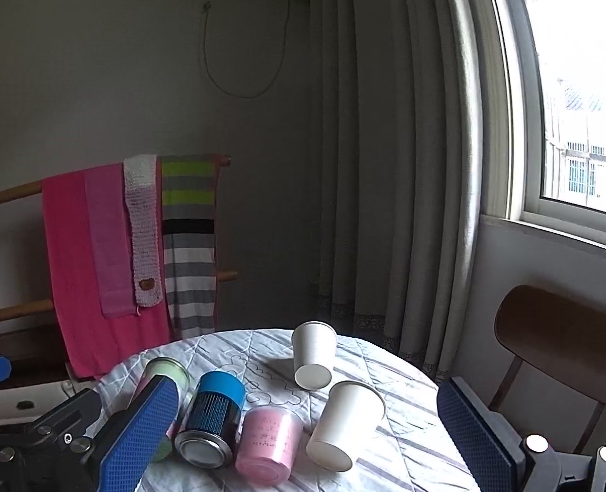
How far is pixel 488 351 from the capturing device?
750 mm

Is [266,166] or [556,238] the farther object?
[266,166]

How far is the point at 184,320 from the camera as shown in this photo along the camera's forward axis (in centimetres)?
112.8

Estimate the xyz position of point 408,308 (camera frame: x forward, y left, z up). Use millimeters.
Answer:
(935, -337, -194)

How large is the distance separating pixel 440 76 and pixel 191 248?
1027 mm

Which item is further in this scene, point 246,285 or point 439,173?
point 246,285

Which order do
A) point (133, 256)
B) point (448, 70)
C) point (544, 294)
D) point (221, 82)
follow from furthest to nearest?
point (221, 82)
point (133, 256)
point (448, 70)
point (544, 294)

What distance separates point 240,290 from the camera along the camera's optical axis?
5.037 ft

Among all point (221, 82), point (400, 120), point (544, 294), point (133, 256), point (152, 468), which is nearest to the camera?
point (152, 468)

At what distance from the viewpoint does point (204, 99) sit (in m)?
1.330

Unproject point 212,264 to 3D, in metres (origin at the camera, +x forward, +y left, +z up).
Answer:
(1.172, 0.351, -0.065)

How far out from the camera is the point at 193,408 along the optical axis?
29.0cm

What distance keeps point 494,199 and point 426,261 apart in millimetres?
279

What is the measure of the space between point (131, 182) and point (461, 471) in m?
1.207

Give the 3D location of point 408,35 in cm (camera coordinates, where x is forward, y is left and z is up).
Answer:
(80.7, -33.6, 70.8)

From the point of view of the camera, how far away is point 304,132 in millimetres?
1562

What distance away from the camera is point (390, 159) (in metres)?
1.021

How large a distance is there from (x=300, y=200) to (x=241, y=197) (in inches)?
12.30

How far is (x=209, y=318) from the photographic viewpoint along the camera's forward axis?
118.8cm

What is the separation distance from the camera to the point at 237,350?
0.513 meters

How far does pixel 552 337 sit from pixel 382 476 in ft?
1.826

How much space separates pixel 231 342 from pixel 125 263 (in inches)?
28.50
